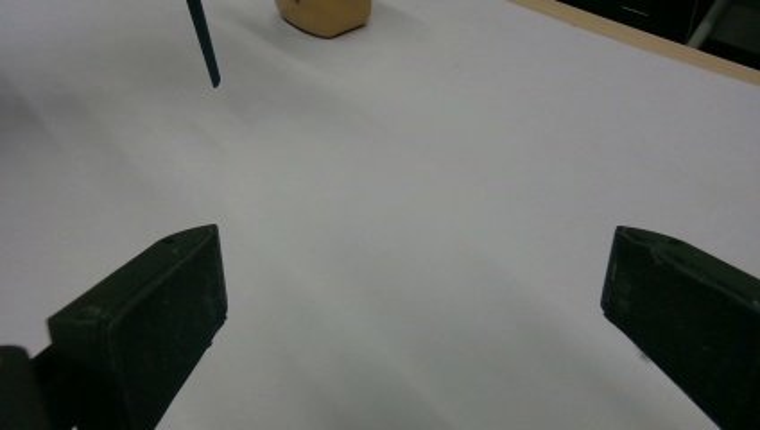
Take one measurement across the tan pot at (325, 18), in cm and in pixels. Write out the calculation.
Actual size ~ 6.7 cm
Edges: (284, 18), (366, 18)
Size in pixels = 366 - 284 = 82 px
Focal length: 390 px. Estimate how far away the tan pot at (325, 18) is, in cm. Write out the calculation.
Distance from the camera = focal length * actual size / size in pixels = 390 * 6.7 / 82 = 31.9 cm
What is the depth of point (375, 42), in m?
0.315
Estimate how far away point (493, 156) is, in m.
0.224
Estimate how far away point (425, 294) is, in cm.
16.2
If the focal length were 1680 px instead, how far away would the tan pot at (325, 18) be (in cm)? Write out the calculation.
Distance from the camera = focal length * actual size / size in pixels = 1680 * 6.7 / 82 = 137.3 cm
